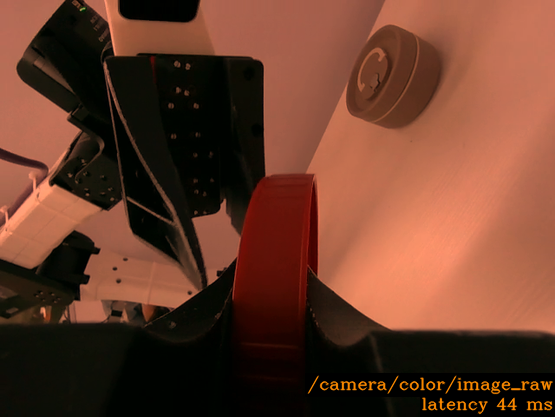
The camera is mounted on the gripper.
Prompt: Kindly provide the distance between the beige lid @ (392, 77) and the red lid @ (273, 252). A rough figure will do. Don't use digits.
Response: Thirty-six centimetres

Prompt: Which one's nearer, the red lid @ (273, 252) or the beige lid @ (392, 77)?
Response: The red lid

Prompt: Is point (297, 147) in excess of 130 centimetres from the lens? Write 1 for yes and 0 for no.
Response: 0

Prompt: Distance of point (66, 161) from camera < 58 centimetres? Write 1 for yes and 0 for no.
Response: 1

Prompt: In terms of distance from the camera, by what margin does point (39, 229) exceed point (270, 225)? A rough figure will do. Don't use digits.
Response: Twenty-seven centimetres

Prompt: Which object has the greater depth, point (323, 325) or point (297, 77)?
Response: Point (297, 77)

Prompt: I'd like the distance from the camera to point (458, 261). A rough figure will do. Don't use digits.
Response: Thirty-two centimetres

